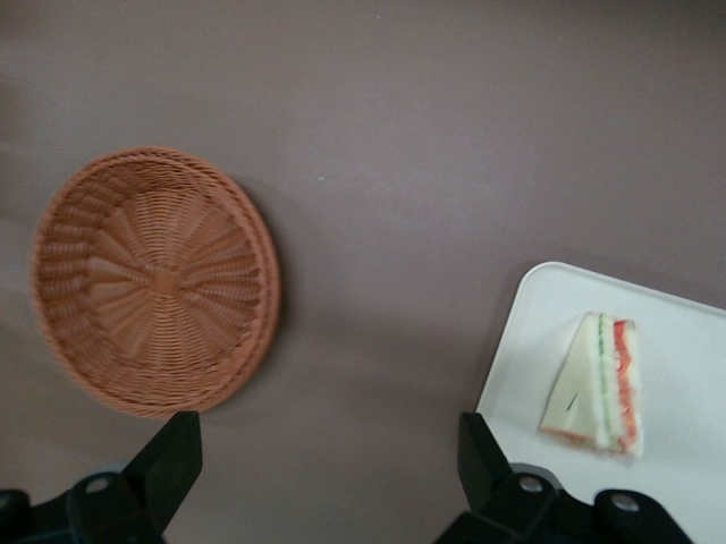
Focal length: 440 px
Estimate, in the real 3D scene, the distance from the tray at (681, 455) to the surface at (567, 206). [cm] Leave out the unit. 28.9
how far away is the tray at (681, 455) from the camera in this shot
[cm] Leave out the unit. 46.3
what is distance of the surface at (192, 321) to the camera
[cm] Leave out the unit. 51.0
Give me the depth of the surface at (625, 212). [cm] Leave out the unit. 45.4
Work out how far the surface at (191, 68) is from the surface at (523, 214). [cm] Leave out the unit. 40.9
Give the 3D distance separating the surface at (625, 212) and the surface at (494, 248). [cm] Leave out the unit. 13.8
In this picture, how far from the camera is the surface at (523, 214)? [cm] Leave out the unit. 46.7
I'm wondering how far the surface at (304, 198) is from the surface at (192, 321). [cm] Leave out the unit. 19.3
